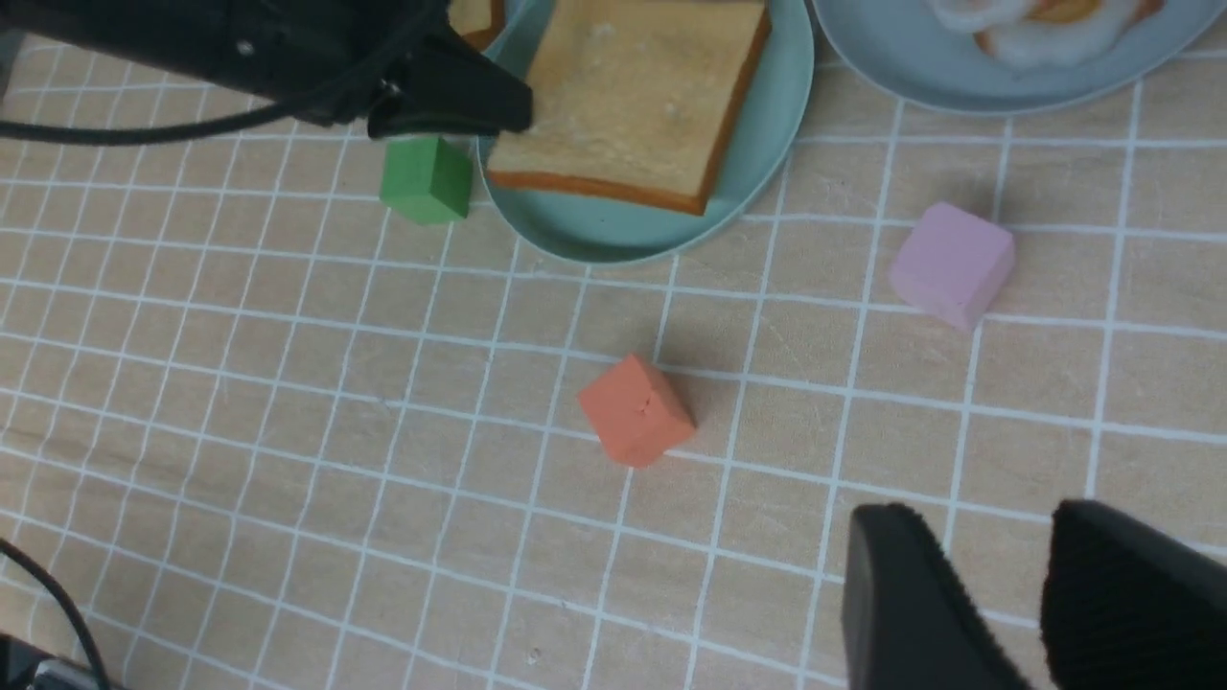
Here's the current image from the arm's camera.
Find the true width of the coral block near (x=636, y=410). Answer in centimeters. Use a full sentence.
The coral block near (x=636, y=410) is approximately 4.1 centimetres in width.
